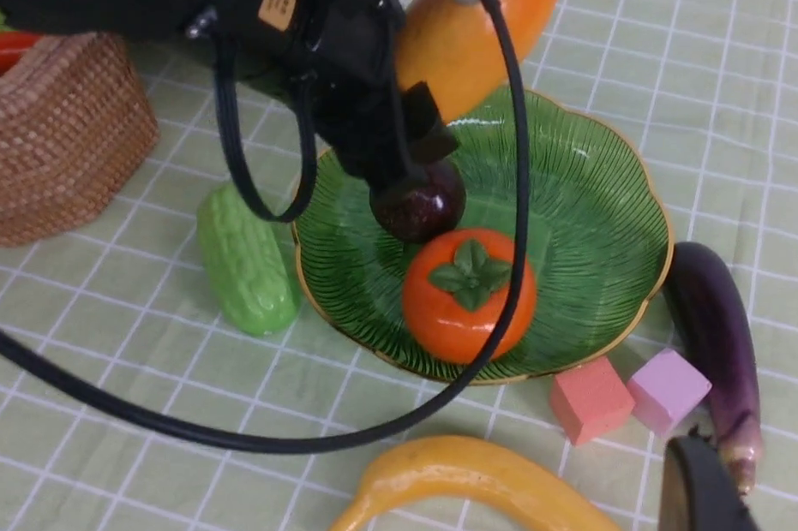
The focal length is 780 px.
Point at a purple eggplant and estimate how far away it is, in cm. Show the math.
Position in the image: (700, 285)
Endpoints: (683, 241), (759, 461)
Size in the image = sqrt((759 - 683)^2 + (461 - 241)^2) = 233 px
True size: about 14.9 cm
Depth = focal length * true size / size in the image = 780 * 14.9 / 233 = 49.9 cm
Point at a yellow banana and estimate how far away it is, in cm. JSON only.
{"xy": [453, 465], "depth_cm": 43.1}
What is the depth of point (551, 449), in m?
0.473
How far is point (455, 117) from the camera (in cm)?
37.7
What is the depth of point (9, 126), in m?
0.448
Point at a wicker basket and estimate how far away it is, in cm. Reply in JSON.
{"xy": [21, 148], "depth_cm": 46.7}
